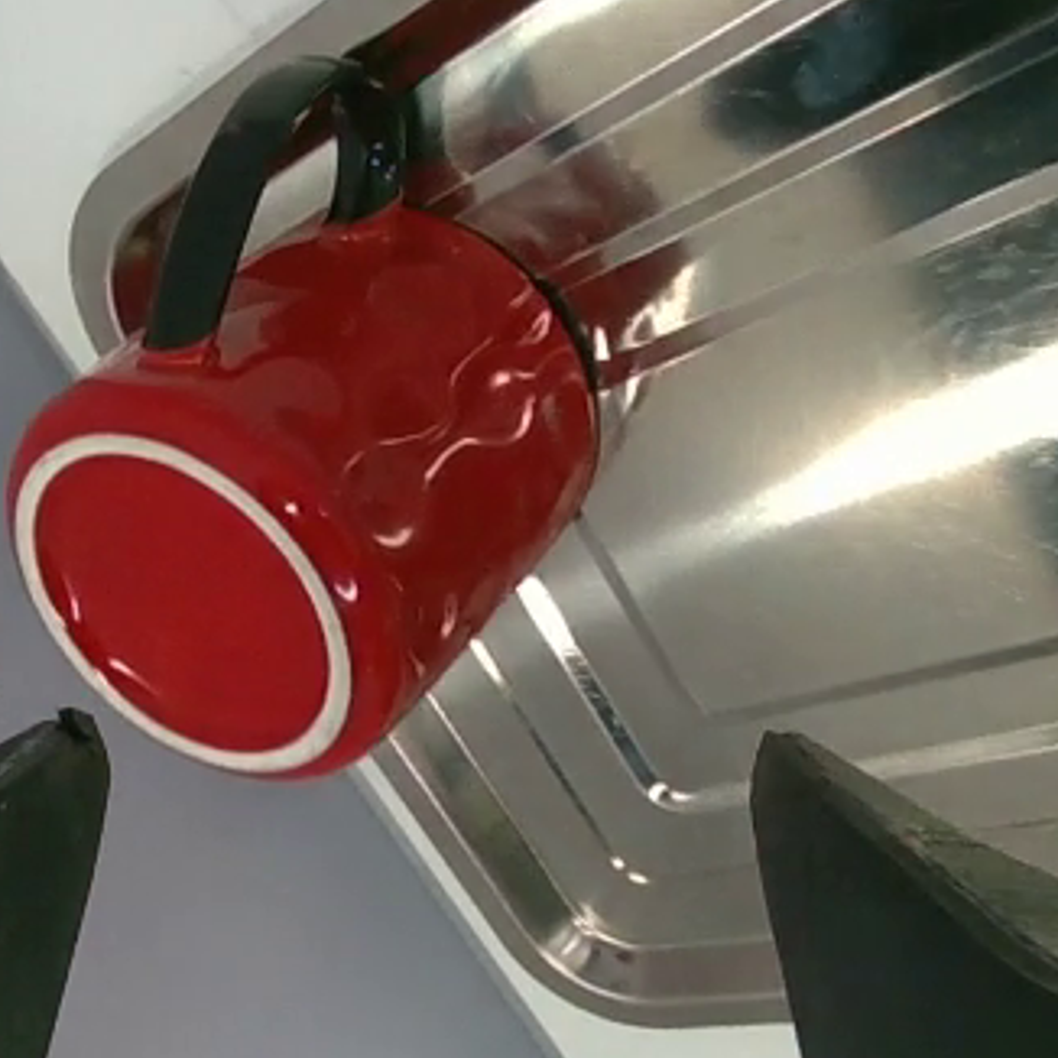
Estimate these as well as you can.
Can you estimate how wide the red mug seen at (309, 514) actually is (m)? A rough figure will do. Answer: 0.08 metres.
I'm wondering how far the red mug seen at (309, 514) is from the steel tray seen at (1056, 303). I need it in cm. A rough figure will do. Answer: 13 centimetres.
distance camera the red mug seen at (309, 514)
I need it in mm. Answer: 196 millimetres.
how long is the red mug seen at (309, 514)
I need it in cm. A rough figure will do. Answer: 11 centimetres.
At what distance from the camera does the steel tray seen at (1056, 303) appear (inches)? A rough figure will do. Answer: 8 inches.
